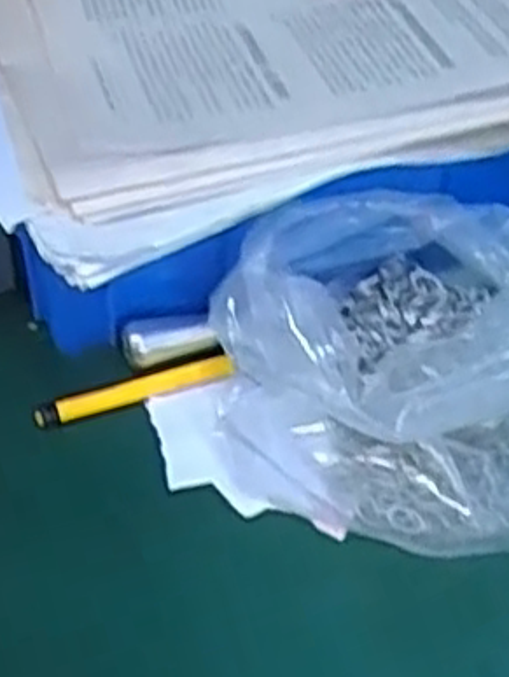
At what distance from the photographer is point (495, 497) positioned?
0.441 m

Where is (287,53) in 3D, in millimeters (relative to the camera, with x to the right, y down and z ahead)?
(15, -126, 480)

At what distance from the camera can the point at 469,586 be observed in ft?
1.381

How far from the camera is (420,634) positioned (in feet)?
1.336

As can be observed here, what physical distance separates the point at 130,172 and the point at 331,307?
0.373ft

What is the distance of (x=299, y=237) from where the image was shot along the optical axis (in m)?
0.456

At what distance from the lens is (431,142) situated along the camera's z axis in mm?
451

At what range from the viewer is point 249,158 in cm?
42.9

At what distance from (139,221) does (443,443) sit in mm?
155

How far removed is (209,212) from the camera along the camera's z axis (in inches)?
16.50

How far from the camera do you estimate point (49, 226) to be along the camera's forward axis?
1.365 feet

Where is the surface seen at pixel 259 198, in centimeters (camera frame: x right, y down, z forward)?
(0.3, -5.4, 42.2)

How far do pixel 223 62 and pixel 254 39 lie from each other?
0.027 metres

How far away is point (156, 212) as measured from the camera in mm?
421

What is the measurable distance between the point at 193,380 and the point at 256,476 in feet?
0.210

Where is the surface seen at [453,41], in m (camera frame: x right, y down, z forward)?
(0.087, -0.129, 0.466)

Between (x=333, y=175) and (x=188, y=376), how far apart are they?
0.388 feet

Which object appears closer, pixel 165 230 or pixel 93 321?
pixel 165 230

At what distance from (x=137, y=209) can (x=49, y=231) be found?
34 millimetres
